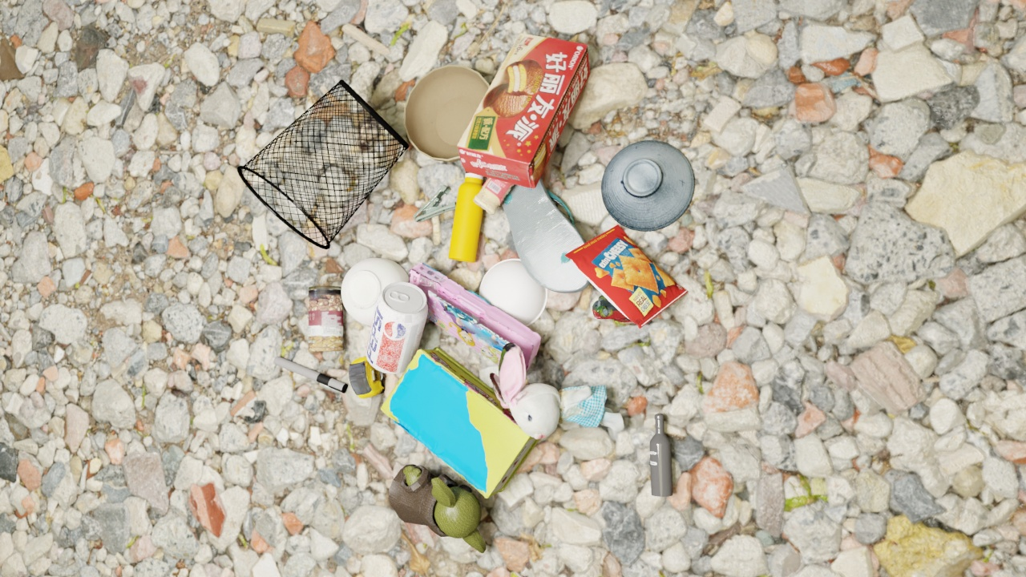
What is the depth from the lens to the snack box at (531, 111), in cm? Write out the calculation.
Edge pixels: (557, 38), (489, 177)
Real span across the view ≈ 22.6 cm
Apparent span = √((557 − 489)² + (177 − 38)²) = 155 px
Focal length ≈ 740 px
Distance from the camera = focal length × real span / apparent span = 740 × 22.6 / 155 = 107.9 cm
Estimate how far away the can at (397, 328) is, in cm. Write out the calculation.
Edge pixels: (407, 282), (386, 373)
Real span across the view ≈ 14.3 cm
Apparent span = √((407 − 386)² + (373 − 282)²) = 93 px
Distance from the camera = focal length × real span / apparent span = 740 × 14.3 / 93 = 113.8 cm
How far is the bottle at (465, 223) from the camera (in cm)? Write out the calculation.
Edge pixels: (474, 174), (462, 261)
Real span across the view ≈ 13.8 cm
Apparent span = √((474 − 462)² + (261 − 174)²) = 88 px
Distance from the camera = focal length × real span / apparent span = 740 × 13.8 / 88 = 116.0 cm
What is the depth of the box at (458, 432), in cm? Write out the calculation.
Edge pixels: (405, 371), (519, 466)
Real span across the view ≈ 22.3 cm
Apparent span = √((519 − 405)² + (466 − 371)²) = 148 px
Distance from the camera = focal length × real span / apparent span = 740 × 22.3 / 148 = 111.5 cm
